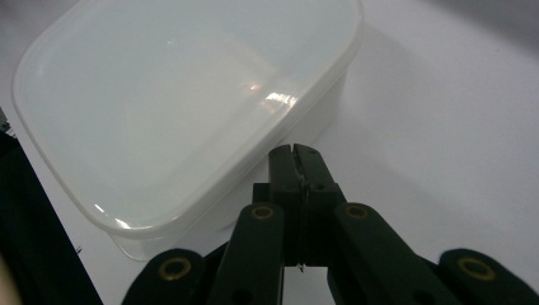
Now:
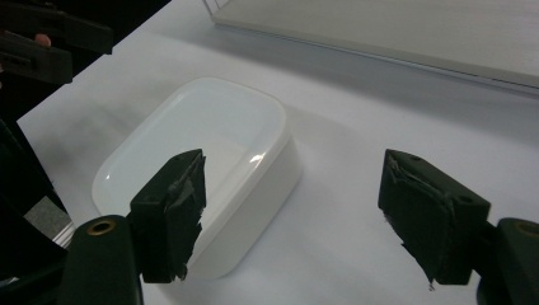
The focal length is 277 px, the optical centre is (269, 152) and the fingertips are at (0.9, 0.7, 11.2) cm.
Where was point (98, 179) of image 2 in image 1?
[23, 75]
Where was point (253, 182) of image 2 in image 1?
[278, 136]
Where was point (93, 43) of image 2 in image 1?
out of view
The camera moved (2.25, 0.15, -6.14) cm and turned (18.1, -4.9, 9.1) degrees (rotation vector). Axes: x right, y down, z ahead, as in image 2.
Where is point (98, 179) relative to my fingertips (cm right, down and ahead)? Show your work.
Same point in image 1: (23, 75)
Lens distortion: small
Without the rotation = (23, 75) rotated by (-18.1, 4.9, -9.1) degrees = (64, 201)
Parallax in x = 64 - 98 = -34 px
Pixels from centre = 64 - 269 = -205 px
Depth = (focal length * move right - pixels from centre * move ahead) / parallax = (277 * 2.25 - (-205) * (-6.14)) / (-34) = (623.25 - 1258.7) / (-34) = -635.45 / (-34) = 18.7 cm
Right of the camera = (x - centre x) * depth / focal length = (98 - 269) * 18.7 / 277 = -11.5 cm
Down from the camera = (y - centre y) * depth / focal length = (179 - 152) * 18.7 / 277 = 1.8 cm
Offset = (right, down, depth) - fingertips = (-11.5, 1.8, 18.7) - (0.9, 0.7, 11.2) = (-12.4, 1.1, 7.5) cm
Is that point where the fingertips would close? no
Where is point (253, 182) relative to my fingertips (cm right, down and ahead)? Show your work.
Same point in image 1: (278, 136)
Lens distortion: small
Without the rotation = (278, 136) rotated by (-18.1, 4.9, -9.1) degrees = (307, 222)
Parallax in x = 307 - 253 = 54 px
Pixels from centre = 307 - 269 = 38 px
Depth = (focal length * move right - pixels from centre * move ahead) / parallax = (277 * 2.25 - 38 * (-6.14)) / 54 = (623.25 - (-233.32)) / 54 = 856.57 / 54 = 15.9 cm
Right of the camera = (x - centre x) * depth / focal length = (253 - 269) * 15.9 / 277 = -0.9 cm
Down from the camera = (y - centre y) * depth / focal length = (182 - 152) * 15.9 / 277 = 1.7 cm
Offset = (right, down, depth) - fingertips = (-0.9, 1.7, 15.9) - (0.9, 0.7, 11.2) = (-1.8, 1.0, 4.7) cm
Is that point where the fingertips would close? no
